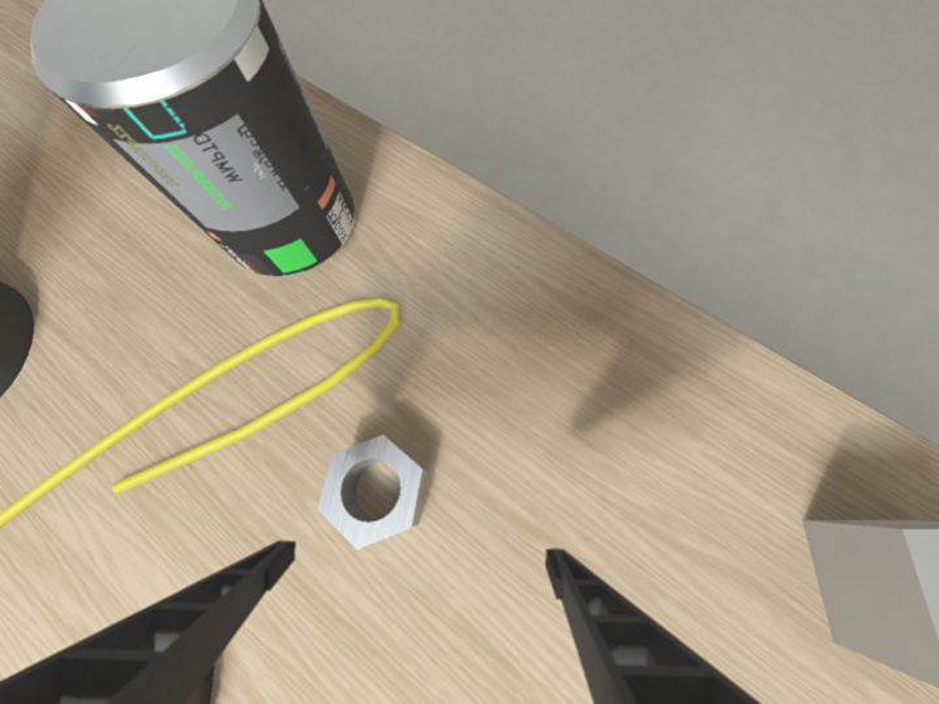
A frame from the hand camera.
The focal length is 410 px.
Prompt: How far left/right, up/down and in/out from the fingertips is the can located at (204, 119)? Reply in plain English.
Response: 7.1 cm to the left, 13.7 cm up and 1.0 cm forward in the hand's frame.

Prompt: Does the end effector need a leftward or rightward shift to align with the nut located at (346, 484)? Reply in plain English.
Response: Left.

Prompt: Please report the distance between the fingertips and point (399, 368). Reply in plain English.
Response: Looks like 9.6 cm.

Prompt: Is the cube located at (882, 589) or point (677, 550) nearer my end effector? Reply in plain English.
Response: Point (677, 550), it's closer.

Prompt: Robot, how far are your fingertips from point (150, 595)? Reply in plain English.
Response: Estimated at 13.7 cm.

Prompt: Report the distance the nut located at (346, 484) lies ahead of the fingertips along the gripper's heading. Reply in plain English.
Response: 4.6 cm more.

